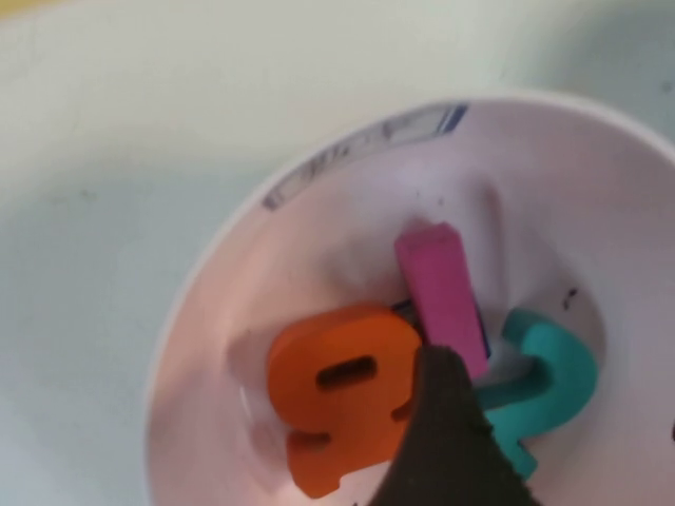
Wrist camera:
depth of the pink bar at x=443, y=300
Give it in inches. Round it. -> About 6 inches
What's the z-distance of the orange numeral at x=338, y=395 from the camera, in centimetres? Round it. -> About 15 centimetres
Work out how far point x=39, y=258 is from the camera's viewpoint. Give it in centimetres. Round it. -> About 15 centimetres
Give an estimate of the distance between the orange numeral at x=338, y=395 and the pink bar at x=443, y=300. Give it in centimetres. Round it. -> About 3 centimetres
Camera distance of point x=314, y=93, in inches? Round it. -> About 6 inches
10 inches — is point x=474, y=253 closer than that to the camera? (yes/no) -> Yes
